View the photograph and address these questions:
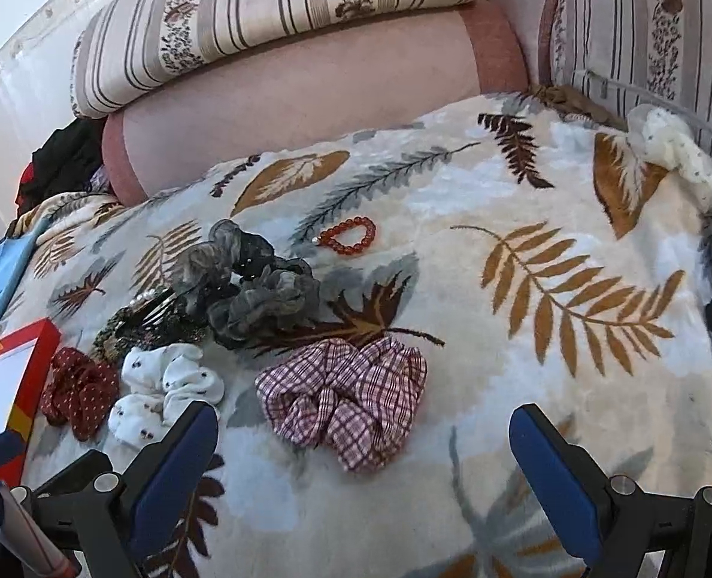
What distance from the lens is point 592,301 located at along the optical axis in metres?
0.213

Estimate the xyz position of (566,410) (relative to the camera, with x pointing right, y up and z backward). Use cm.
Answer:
(11.2, -6.4, -16.6)

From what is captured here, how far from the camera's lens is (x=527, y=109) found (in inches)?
17.35

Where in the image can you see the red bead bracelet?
(349,234)

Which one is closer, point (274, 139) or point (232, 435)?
point (232, 435)

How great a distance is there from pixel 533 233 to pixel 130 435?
1.058 ft

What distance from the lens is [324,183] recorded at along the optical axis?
0.408m

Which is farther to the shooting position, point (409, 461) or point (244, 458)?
point (244, 458)

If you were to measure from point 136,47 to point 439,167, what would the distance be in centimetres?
53.1

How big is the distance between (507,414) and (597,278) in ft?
0.430

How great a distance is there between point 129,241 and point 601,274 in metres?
0.552

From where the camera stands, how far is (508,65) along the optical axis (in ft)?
1.613

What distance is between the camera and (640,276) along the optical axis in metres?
0.217

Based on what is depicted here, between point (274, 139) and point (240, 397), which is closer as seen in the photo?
point (240, 397)

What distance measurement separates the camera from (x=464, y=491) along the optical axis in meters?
0.152

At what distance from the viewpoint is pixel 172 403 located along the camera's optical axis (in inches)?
8.13

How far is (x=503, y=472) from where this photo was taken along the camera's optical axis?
153 mm

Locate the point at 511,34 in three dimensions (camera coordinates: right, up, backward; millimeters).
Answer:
(261, 440, -478)

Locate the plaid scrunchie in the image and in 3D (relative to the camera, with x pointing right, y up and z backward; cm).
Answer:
(346, 396), at (-0.5, -5.6, -18.8)

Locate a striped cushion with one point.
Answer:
(699,25)
